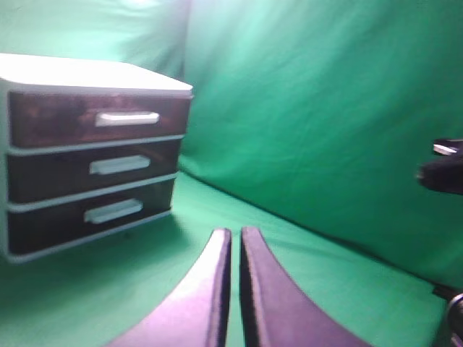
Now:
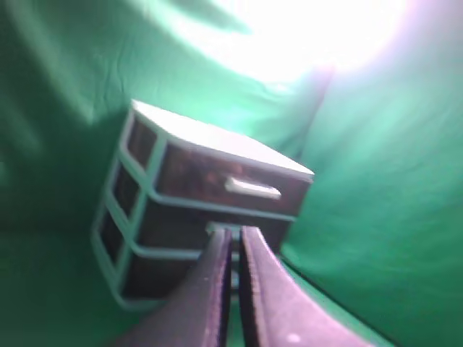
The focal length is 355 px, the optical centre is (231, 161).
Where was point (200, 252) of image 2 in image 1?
[90, 193]
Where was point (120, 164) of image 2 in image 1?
out of view
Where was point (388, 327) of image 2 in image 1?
[283, 208]
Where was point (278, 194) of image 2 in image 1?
[158, 117]
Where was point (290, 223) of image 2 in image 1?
[181, 140]
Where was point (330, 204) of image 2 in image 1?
[220, 113]
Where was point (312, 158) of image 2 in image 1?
[194, 69]
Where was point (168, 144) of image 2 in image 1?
[10, 90]
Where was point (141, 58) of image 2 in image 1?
out of view
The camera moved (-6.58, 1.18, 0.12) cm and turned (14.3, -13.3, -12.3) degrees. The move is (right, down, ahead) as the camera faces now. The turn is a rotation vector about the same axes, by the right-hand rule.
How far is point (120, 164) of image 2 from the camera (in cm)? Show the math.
Match in image 1: out of view, so can't triangulate
Depth by eye ≈ 70.2 cm
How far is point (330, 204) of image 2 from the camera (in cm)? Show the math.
Match in image 1: (220, 113)
Lens distortion: small
Corrected for the turn = (220, 113) rotated by (-14.3, 13.3, 12.3) degrees = (304, 210)
Shift in x = 304 − 330 = -26 px
Pixels from centre = 304 − 231 = 73 px
Depth = (focal length × move right − pixels from centre × move ahead) ÷ shift = (355 × (-6.58) − 73 × 0.12) ÷ (-26) = (-2335.9 − 8.76) ÷ (-26) = -2344.66 ÷ (-26) = 90.2 cm
